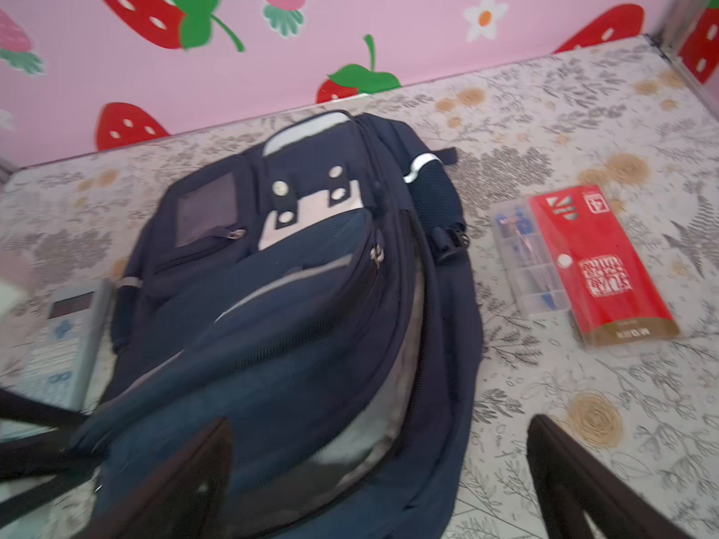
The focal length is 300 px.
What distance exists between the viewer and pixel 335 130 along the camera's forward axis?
14.13 inches

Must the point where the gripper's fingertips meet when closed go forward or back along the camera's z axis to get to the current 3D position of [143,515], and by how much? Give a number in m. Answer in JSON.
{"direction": "back", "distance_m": 0.030}

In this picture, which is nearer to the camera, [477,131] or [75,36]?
[477,131]

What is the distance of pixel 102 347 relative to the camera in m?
0.390

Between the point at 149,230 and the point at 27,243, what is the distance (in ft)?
0.993

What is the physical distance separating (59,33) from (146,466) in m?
0.585

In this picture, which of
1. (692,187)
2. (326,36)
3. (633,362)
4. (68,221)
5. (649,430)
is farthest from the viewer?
(68,221)

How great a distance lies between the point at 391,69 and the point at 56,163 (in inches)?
25.66

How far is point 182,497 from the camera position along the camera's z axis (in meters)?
0.076

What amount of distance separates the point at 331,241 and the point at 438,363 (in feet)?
0.401

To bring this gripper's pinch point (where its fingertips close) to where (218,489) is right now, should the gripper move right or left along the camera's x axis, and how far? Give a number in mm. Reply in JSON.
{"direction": "left", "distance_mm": 46}

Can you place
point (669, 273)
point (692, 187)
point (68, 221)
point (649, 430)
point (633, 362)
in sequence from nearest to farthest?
point (649, 430)
point (633, 362)
point (669, 273)
point (692, 187)
point (68, 221)

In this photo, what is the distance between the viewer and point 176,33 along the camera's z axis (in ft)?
1.494

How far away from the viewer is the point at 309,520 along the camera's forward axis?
18.6 centimetres

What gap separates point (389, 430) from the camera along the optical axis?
199mm

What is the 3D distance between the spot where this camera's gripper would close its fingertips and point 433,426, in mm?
120

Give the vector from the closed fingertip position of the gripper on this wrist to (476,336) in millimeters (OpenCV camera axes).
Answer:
(86, 0, 136)

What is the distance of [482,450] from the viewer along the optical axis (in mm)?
246

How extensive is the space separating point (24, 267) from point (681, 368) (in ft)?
2.663

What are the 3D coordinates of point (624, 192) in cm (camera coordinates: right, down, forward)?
(29.5, -8.1, 31.3)

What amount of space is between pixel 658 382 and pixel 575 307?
0.264 ft

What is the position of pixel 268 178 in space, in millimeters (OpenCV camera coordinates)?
(-102, -96, 348)

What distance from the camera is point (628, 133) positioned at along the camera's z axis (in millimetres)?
343

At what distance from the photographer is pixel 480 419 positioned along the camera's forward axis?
0.841 ft

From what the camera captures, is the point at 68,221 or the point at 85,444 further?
the point at 68,221

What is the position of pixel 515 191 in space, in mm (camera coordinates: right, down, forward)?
(187, -88, 347)

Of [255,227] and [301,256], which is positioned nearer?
[301,256]
